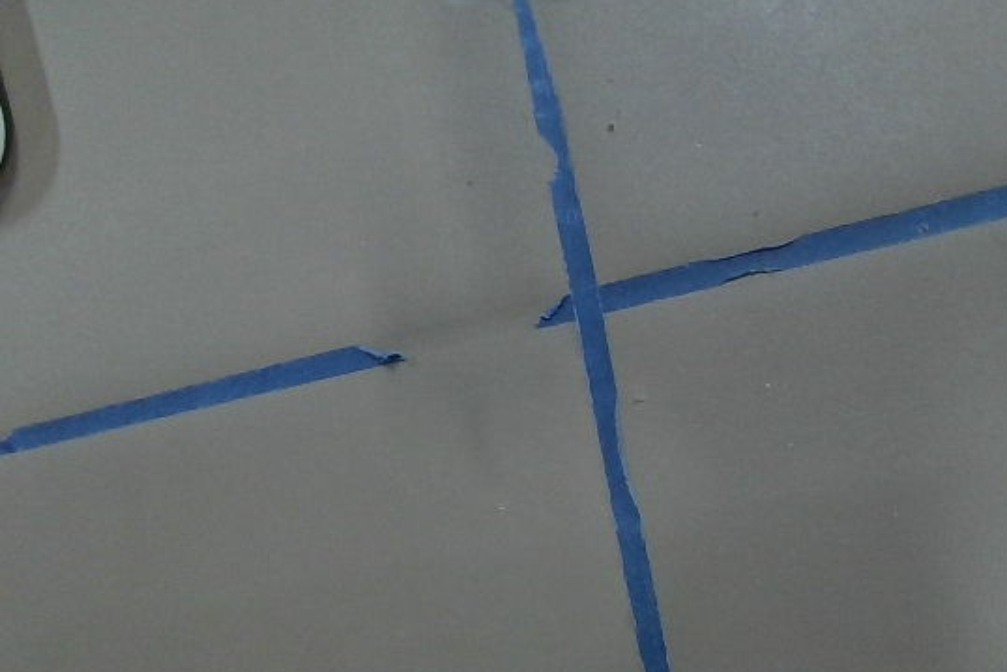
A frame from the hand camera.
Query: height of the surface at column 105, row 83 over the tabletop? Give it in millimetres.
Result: 0 millimeters
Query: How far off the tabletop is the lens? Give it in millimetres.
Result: 297 millimeters
